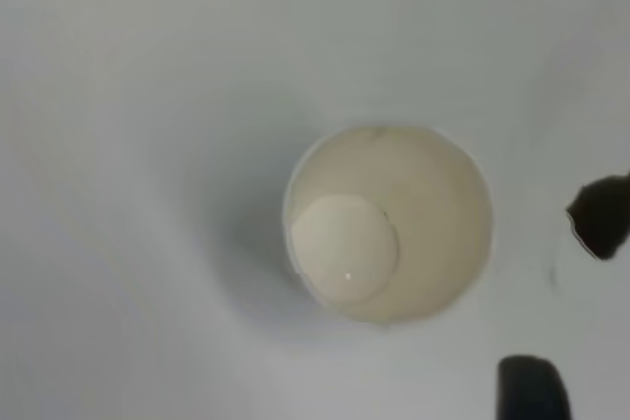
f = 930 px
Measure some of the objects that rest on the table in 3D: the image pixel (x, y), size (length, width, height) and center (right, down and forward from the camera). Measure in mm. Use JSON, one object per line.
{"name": "white cup", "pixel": [385, 223], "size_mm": [111, 99, 60], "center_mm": [41, -2, 475]}

